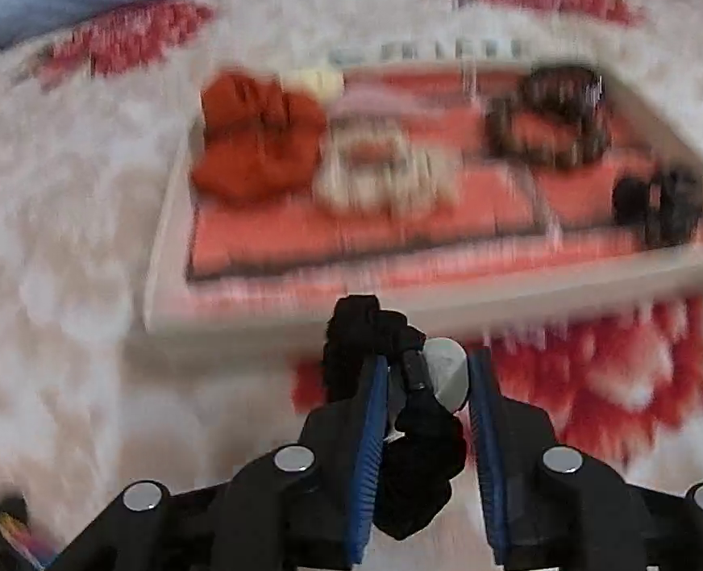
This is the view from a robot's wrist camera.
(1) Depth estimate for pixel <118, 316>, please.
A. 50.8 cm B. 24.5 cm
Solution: B. 24.5 cm
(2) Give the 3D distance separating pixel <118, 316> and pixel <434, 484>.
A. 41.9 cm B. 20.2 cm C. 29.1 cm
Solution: B. 20.2 cm
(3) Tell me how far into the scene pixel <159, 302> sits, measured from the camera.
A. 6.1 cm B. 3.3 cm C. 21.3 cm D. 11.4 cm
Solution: C. 21.3 cm
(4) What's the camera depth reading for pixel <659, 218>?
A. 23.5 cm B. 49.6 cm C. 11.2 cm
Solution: A. 23.5 cm
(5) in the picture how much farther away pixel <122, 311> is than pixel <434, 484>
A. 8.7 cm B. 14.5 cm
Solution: B. 14.5 cm
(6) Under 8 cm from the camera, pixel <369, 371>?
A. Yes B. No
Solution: B. No
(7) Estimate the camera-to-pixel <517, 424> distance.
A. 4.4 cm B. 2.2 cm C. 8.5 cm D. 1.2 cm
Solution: C. 8.5 cm
